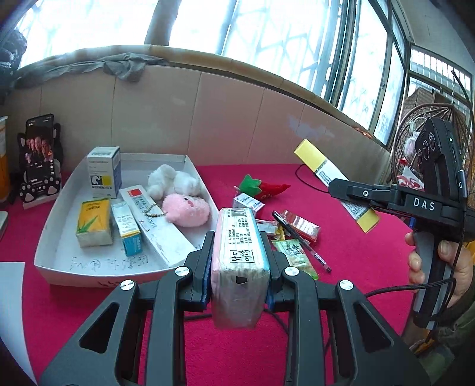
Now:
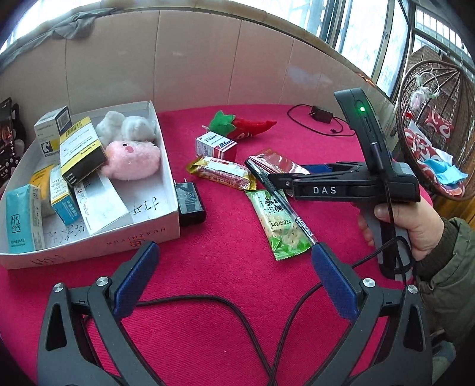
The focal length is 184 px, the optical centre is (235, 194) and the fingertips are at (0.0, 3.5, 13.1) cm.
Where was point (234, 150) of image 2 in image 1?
[263, 210]
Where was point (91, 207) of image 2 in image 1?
[163, 245]
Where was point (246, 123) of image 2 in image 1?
[268, 186]
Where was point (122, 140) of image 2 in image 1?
[180, 193]
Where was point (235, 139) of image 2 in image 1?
[261, 200]
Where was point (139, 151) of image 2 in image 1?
[198, 206]
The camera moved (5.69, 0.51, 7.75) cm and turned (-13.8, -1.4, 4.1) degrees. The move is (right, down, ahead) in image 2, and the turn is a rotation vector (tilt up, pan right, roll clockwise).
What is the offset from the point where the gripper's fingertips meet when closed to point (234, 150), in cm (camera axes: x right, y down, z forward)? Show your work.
Same point in image 1: (263, 210)
Lens distortion: small
With the camera's turn undone = (263, 210) rotated by (13.8, 1.4, -4.1) degrees = (267, 163)
Shift in x = 267 − 234 = 33 px
Pixels from centre = 267 − 235 = 32 px
Depth = (focal length × move right − pixels from centre × move ahead) / shift = (184 × 5.69 − 32 × 7.75) / 33 = (1046.96 − 248) / 33 = 798.96 / 33 = 24.2 cm
Right of the camera ≈ -0.2 cm
Down from the camera ≈ -6.0 cm
From the fingertips = (right, down, depth) − fingertips = (-0.2, -6.0, 24.2) − (0.0, 3.5, 13.1) = (-0.2, -9.5, 11.1) cm
If I closed now, would that point be between the fingertips? no
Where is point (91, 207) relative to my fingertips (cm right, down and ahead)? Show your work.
Same point in image 1: (163, 245)
Lens distortion: too large to triangulate
Depth by eye ≈ 13.0 cm
Right of the camera ≈ -13.2 cm
Down from the camera ≈ 1.2 cm
From the fingertips = (right, down, depth) − fingertips = (-13.2, 1.2, 13.0) − (0.0, 3.5, 13.1) = (-13.2, -2.3, -0.1) cm
If I closed now, would that point be between the fingertips? no
